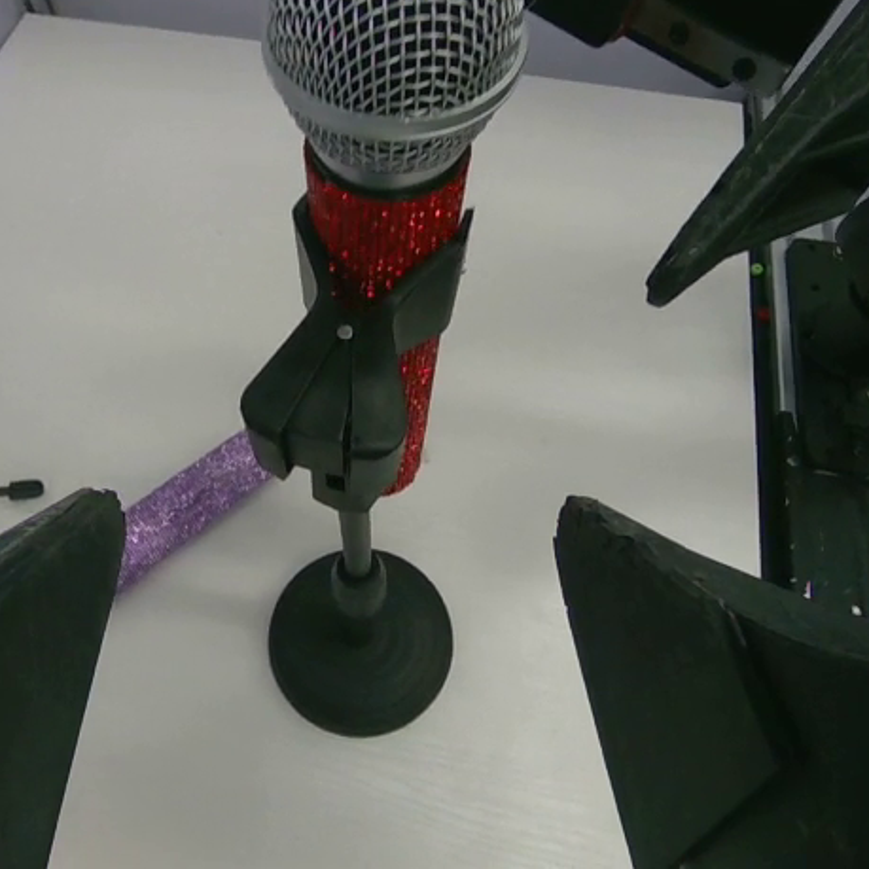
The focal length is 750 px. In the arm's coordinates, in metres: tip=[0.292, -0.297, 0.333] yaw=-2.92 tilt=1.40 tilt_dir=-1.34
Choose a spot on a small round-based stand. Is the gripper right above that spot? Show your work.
Small round-based stand: pixel (358, 642)
Going straight down, the gripper lands at: (371, 725)
Offset right in the picture ≈ -0.007 m
Offset up in the picture ≈ 0.044 m
Picture right, in the arm's axes = (cos(yaw), sin(yaw)) = (cos(-2.92), sin(-2.92)) = (-0.976, -0.220)
Picture up, in the arm's axes = (-sin(yaw), cos(yaw)) = (0.220, -0.976)
Move = offset right × picture right + offset up × picture up = -0.007 × (-0.976, -0.220) + 0.044 × (0.220, -0.976) = (0.017, -0.041) m
Target = tip + move = (0.292, -0.297) + (0.017, -0.041) = (0.309, -0.338) m
Distance to move = √(0.017² + (-0.041)²) = 0.044 m
Lined up (within 0.02 m)? 0.044 ≥ 0.02, so no
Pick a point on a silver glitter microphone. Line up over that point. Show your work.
Silver glitter microphone: pixel (392, 55)
Going straight down, the gripper lands at: (371, 725)
Offset right in the picture ≈ 0.013 m
Offset up in the picture ≈ 0.061 m
Picture right, in the arm's axes = (cos(yaw), sin(yaw)) = (cos(-2.92), sin(-2.92)) = (-0.976, -0.220)
Picture up, in the arm's axes = (-sin(yaw), cos(yaw)) = (0.220, -0.976)
Move = offset right × picture right + offset up × picture up = 0.013 × (-0.976, -0.220) + 0.061 × (0.220, -0.976) = (0.001, -0.062) m
Target = tip + move = (0.292, -0.297) + (0.001, -0.062) = (0.293, -0.359) m
Distance to move = √(0.001² + (-0.062)²) = 0.062 m
Lined up already (within 0.02 m)? 0.062 ≥ 0.02, so no
